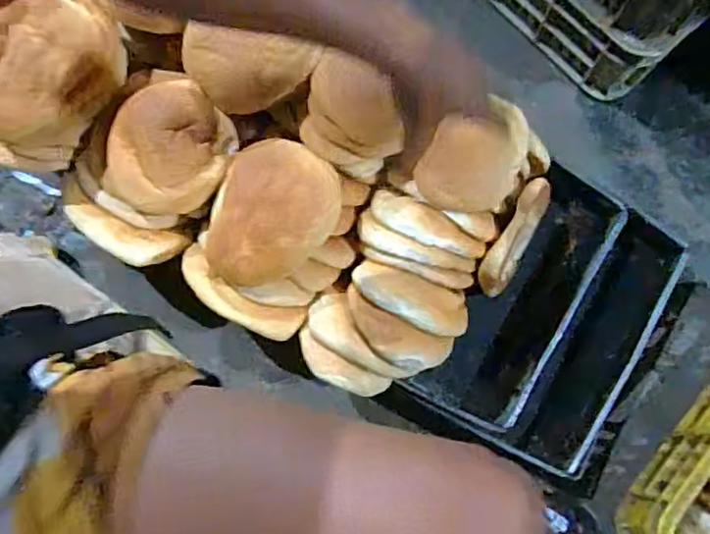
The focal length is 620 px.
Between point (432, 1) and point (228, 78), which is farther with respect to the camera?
point (432, 1)

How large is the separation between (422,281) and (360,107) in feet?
0.72

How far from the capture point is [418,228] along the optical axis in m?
0.74

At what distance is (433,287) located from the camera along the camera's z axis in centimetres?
76.2

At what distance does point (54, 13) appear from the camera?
648 millimetres

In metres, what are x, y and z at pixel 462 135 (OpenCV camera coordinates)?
(0.131, -0.160, 0.757)

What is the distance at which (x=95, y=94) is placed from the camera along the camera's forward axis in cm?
71.3

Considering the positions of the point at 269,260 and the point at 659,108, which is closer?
the point at 269,260

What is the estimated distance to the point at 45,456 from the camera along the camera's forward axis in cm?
37.5

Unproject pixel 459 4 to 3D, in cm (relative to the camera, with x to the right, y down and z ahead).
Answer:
(17.3, -43.5, 102.8)

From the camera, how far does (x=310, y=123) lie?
71.7 cm

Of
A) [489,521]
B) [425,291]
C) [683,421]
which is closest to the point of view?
[489,521]

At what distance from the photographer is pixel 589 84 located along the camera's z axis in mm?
945

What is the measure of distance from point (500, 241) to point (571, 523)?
1.220 feet

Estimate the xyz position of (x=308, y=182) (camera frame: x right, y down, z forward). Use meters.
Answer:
(-0.053, -0.097, 0.709)

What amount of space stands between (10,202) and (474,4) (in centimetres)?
78.4

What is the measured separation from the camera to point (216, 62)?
2.200 feet

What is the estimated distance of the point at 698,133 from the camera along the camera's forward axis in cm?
98.0

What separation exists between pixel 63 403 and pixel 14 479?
50mm

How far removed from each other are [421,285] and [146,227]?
13.34 inches

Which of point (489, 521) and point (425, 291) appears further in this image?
point (425, 291)

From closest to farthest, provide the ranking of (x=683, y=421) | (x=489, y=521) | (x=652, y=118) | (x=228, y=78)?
(x=489, y=521) → (x=228, y=78) → (x=683, y=421) → (x=652, y=118)

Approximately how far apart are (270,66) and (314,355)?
1.092 feet
